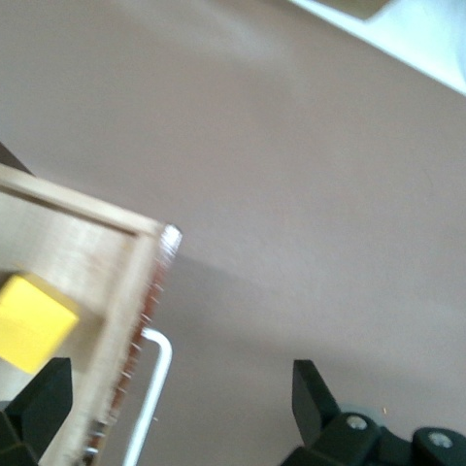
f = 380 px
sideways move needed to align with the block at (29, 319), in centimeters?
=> 11.2 to the left
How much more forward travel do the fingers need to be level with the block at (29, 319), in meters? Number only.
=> 0.094
